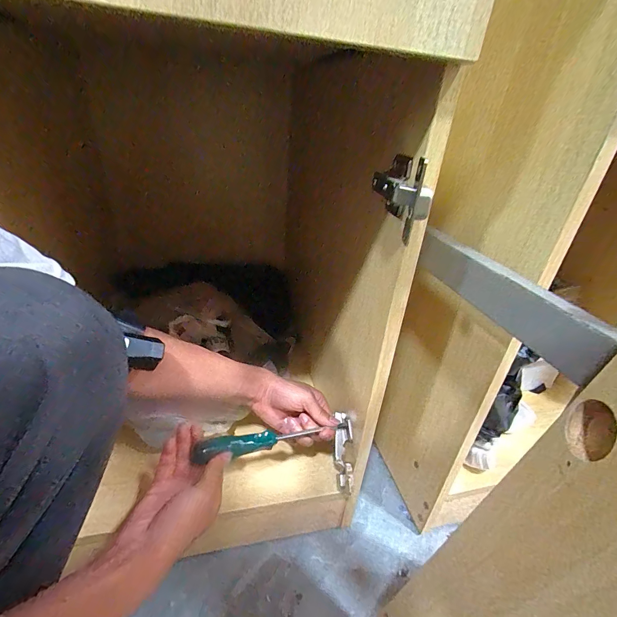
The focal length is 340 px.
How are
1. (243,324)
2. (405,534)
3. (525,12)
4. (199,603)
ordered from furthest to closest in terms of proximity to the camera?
(243,324) → (405,534) → (199,603) → (525,12)

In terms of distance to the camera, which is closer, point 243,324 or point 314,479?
point 314,479

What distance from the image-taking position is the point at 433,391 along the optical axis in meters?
0.494

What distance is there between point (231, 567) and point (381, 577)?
20.8cm

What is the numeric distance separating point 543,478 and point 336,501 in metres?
0.331

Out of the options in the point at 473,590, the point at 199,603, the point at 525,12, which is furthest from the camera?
the point at 199,603

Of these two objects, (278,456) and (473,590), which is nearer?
(473,590)

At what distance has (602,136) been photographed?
0.864ft

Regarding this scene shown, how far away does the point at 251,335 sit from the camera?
0.703 metres

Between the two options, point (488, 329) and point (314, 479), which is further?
point (314, 479)

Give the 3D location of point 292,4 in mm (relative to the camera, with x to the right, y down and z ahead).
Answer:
(-9, -171, 193)

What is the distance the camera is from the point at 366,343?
1.300ft

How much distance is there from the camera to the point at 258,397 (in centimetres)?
46.0

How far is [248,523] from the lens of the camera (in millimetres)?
477

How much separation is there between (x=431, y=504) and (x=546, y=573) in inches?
13.09

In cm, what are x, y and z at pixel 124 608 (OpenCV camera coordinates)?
(-13.9, 22.7, 26.1)

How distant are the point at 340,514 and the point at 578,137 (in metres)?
0.528

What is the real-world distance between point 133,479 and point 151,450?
0.042 metres

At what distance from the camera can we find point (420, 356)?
1.747 feet

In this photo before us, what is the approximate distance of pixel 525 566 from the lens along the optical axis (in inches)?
8.28

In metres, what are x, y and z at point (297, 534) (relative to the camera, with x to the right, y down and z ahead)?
(-0.016, 0.336, 0.512)

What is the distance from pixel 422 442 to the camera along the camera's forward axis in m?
0.516

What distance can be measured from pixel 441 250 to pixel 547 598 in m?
0.284
